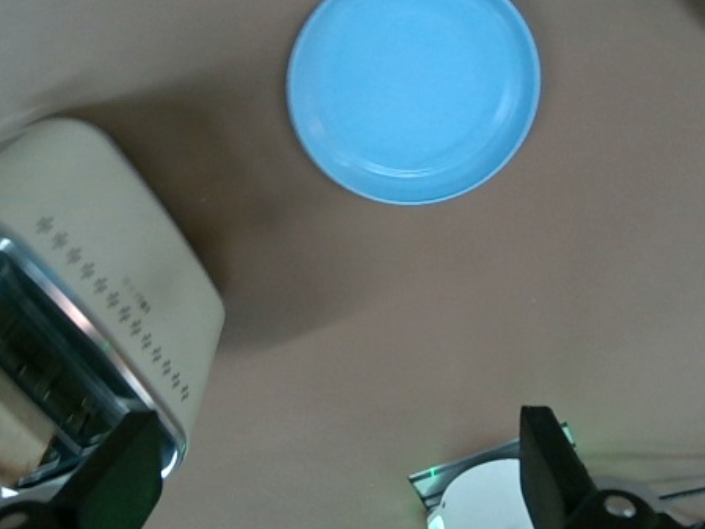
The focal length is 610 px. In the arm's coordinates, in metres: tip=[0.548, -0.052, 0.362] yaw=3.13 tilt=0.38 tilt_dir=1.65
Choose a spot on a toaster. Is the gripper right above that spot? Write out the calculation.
Toaster: at (35, 265)
Where the gripper would land: (351, 67)
Gap right in the picture ≈ -0.190 m
Gap up in the picture ≈ -0.067 m
Picture right, in the arm's axes = (cos(yaw), sin(yaw)) = (cos(3.13), sin(3.13)) = (-1.000, 0.012)
Picture up, in the arm's axes = (-sin(yaw), cos(yaw)) = (-0.012, -1.000)
Move = gap right × picture right + gap up × picture up = -0.190 × (-1.000, 0.012) + (-0.067) × (-0.012, -1.000) = (0.191, 0.065) m
Target = tip + move = (0.548, -0.052) + (0.191, 0.065) = (0.739, 0.013) m
Length of the move = √(0.191² + 0.065²) = 0.202 m
Lined up (within 0.02 m)? 0.202 ≥ 0.02, so no
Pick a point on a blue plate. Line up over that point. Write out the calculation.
Blue plate: at (414, 74)
Where the gripper would land: (351, 67)
Gap right in the picture ≈ 0.050 m
Gap up in the picture ≈ -0.008 m
Picture right, in the arm's axes = (cos(yaw), sin(yaw)) = (cos(3.13), sin(3.13)) = (-1.000, 0.012)
Picture up, in the arm's axes = (-sin(yaw), cos(yaw)) = (-0.012, -1.000)
Move = gap right × picture right + gap up × picture up = 0.050 × (-1.000, 0.012) + (-0.008) × (-0.012, -1.000) = (-0.050, 0.009) m
Target = tip + move = (0.548, -0.052) + (-0.050, 0.009) = (0.498, -0.043) m
Length of the move = √((-0.050)² + 0.009²) = 0.051 m
Already lined up (within 0.02 m)? 0.051 ≥ 0.02, so no
